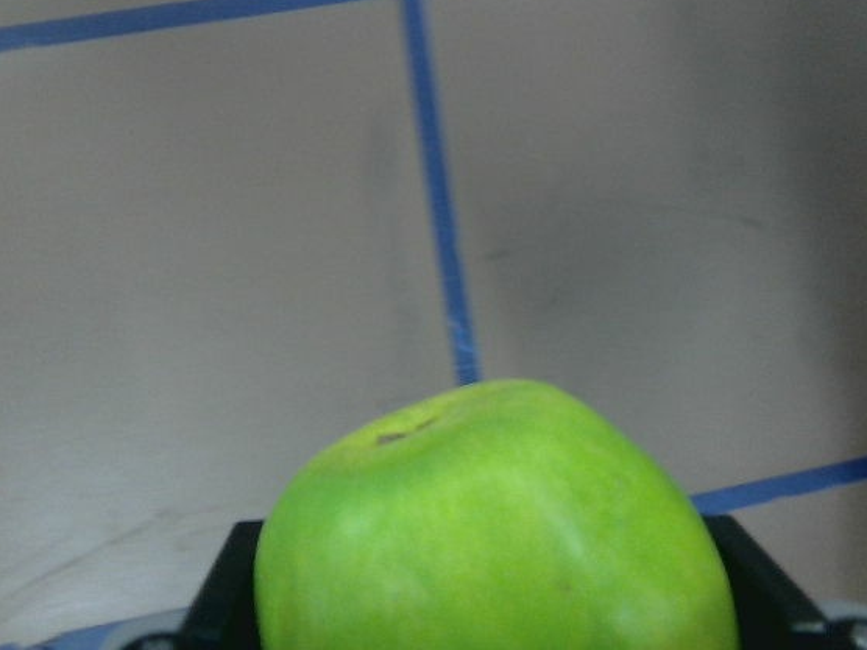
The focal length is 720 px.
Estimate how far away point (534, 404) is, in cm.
15.6
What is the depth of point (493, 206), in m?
0.297
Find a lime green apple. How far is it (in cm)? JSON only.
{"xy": [490, 516], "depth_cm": 12.6}
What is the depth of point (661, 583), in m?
0.121
